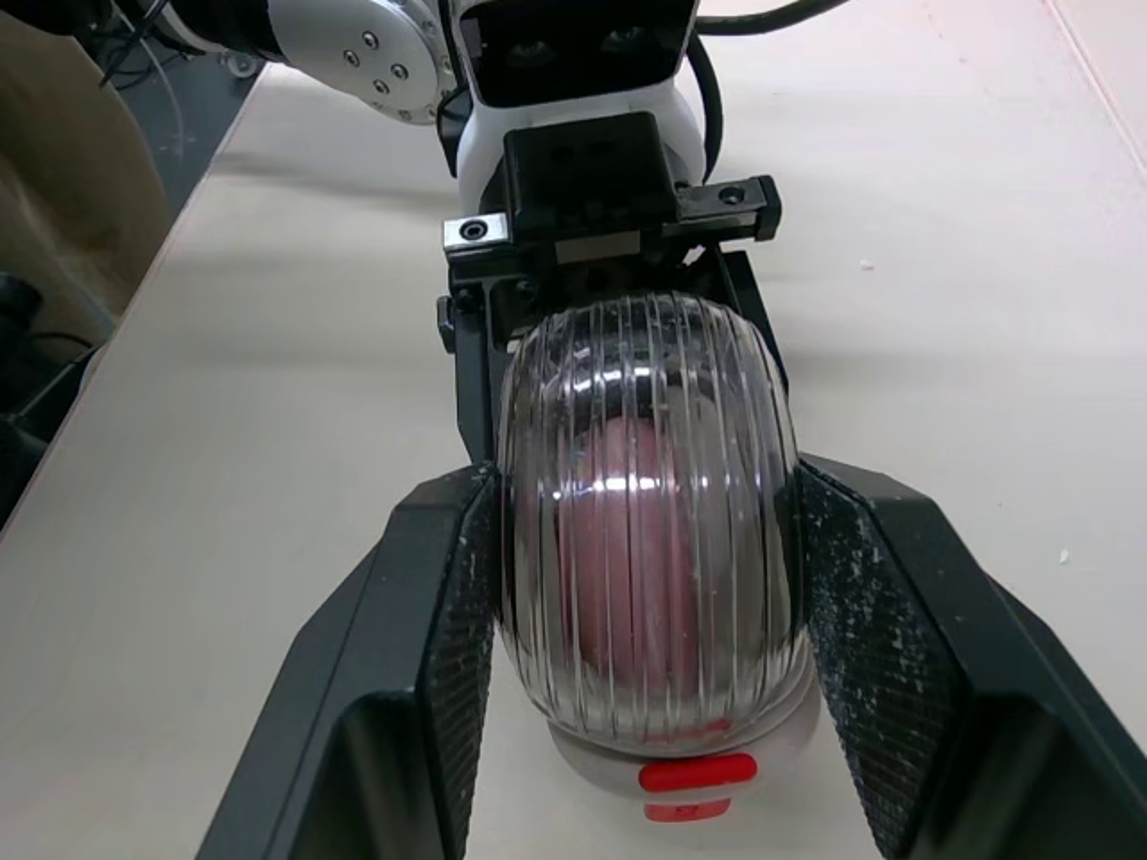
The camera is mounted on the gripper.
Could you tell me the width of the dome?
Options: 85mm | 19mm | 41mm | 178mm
41mm
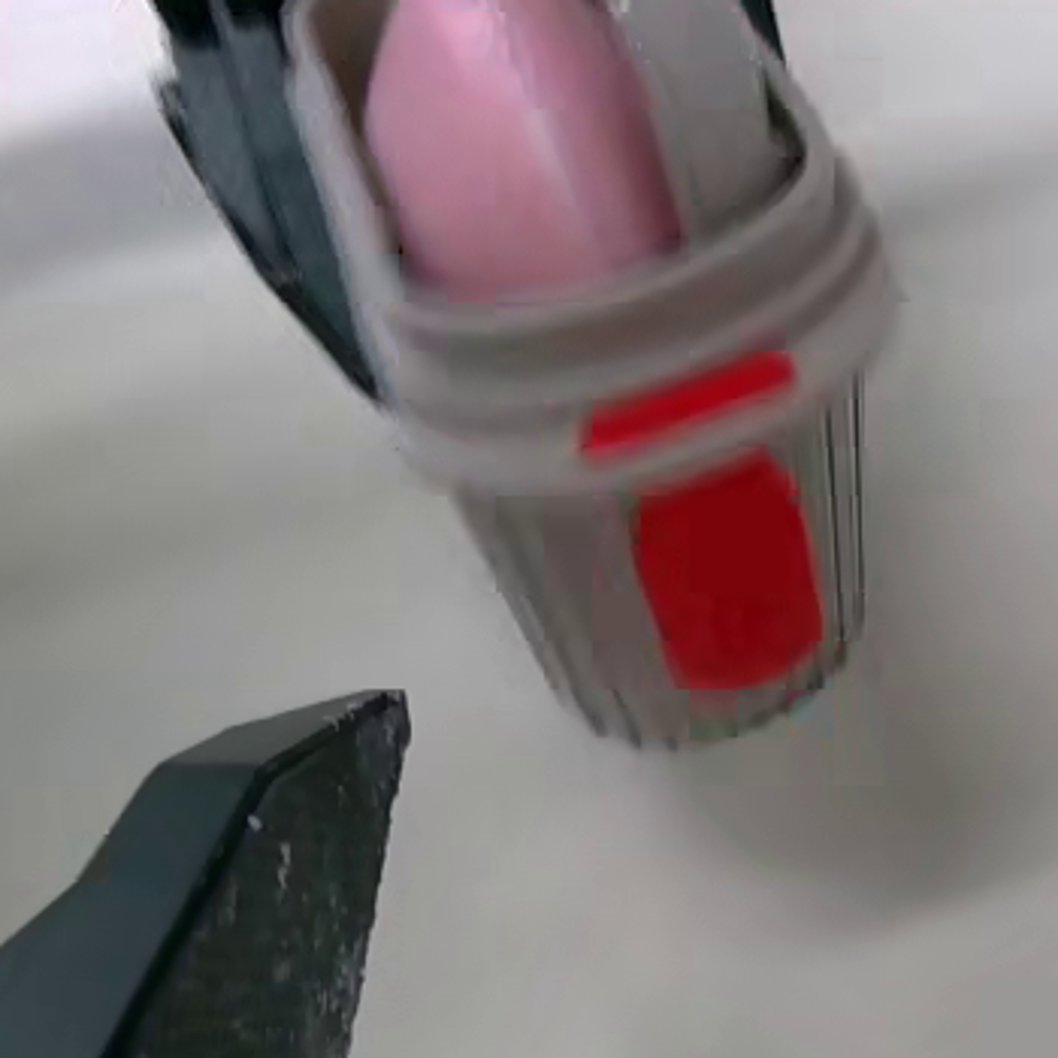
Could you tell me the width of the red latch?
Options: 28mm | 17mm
17mm
